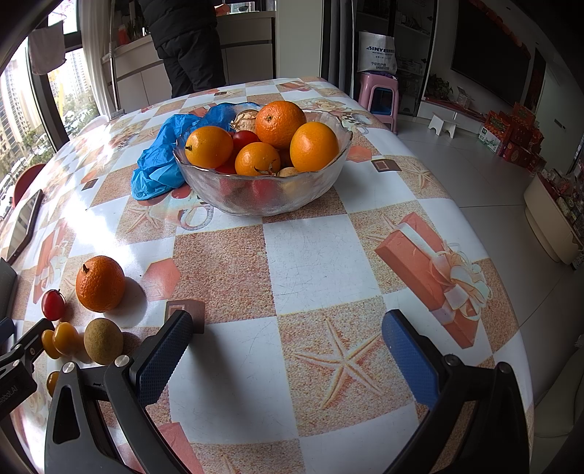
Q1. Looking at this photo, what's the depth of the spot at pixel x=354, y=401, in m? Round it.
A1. 0.09 metres.

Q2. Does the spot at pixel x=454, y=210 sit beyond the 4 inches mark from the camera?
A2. Yep.

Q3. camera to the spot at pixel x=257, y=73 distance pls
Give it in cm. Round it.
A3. 110 centimetres.

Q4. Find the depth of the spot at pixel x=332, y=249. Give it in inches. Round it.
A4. 5 inches.

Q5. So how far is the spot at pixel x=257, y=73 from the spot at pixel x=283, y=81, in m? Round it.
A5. 1.03 metres.

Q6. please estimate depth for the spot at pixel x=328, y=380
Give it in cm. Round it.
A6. 9 centimetres.

